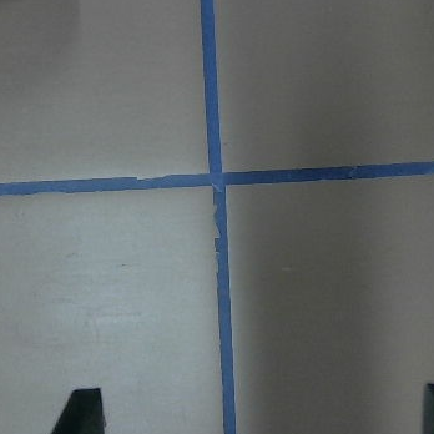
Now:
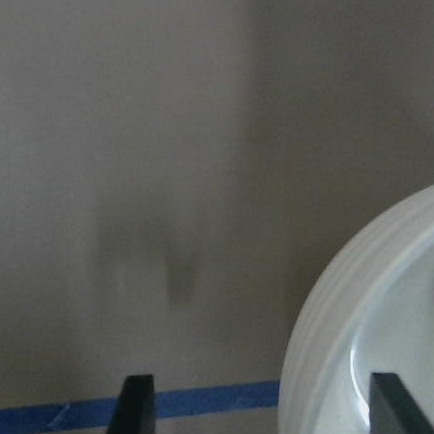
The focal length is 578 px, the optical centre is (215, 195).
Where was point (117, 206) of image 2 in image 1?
[377, 80]
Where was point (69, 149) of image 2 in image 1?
[358, 56]
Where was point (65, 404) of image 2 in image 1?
[354, 167]
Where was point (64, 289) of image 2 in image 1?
[355, 116]
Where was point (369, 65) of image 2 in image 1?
out of view
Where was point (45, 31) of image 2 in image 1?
[350, 9]
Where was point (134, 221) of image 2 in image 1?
[384, 86]
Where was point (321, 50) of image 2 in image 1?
out of view
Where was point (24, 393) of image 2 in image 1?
[337, 162]
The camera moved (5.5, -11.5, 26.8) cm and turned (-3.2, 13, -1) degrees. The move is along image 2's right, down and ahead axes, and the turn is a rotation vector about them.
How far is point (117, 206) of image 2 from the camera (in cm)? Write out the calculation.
Same point in image 1: (377, 80)
Lens distortion: small
With the camera's turn undone = (377, 80) rotated by (3.2, -13, 1) degrees = (245, 52)
Parallax in y = 52 - 206 = -154 px
Pixels from centre = 52 - 195 = -143 px
Depth = (focal length · move down - pixels from centre · move ahead) / parallax = (578 · (-11.5) - (-143) · 26.8) / (-154) = (-6647 - (-3832.4)) / (-154) = -2814.6 / (-154) = 18.3 cm
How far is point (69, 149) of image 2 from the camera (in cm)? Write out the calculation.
Same point in image 1: (358, 56)
Lens distortion: small
With the camera's turn undone = (358, 56) rotated by (3.2, -13, 1) degrees = (228, 27)
Parallax in x = 228 - 69 = 159 px
Pixels from centre = 228 - 215 = 13 px
Depth = (focal length · move right - pixels from centre · move ahead) / parallax = (578 · 5.5 - 13 · 26.8) / 159 = (3179 - 348.4) / 159 = 2830.6 / 159 = 17.8 cm
